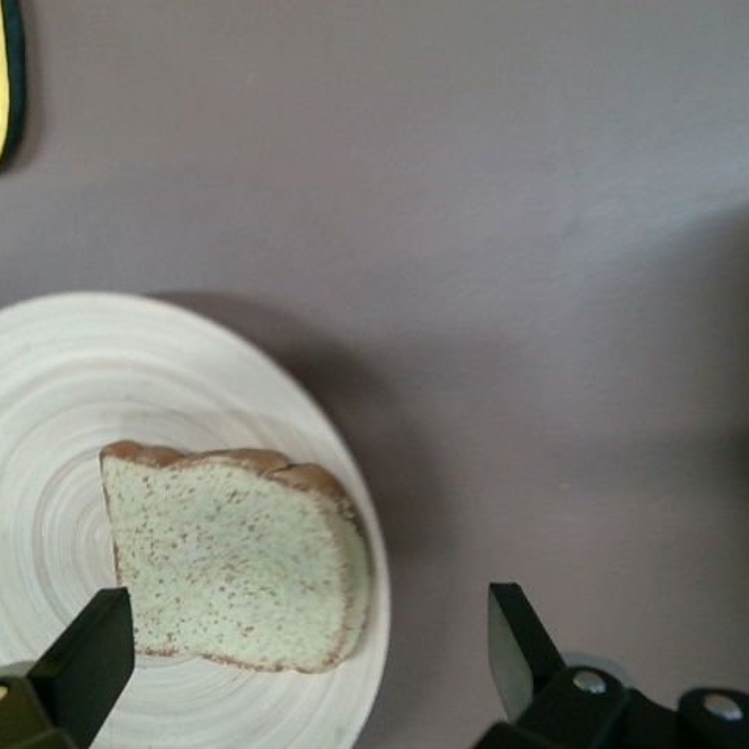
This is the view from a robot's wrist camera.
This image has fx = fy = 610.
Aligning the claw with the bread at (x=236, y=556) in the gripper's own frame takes 4 cm left and 4 cm down.
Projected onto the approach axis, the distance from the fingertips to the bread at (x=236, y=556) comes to 13 cm.
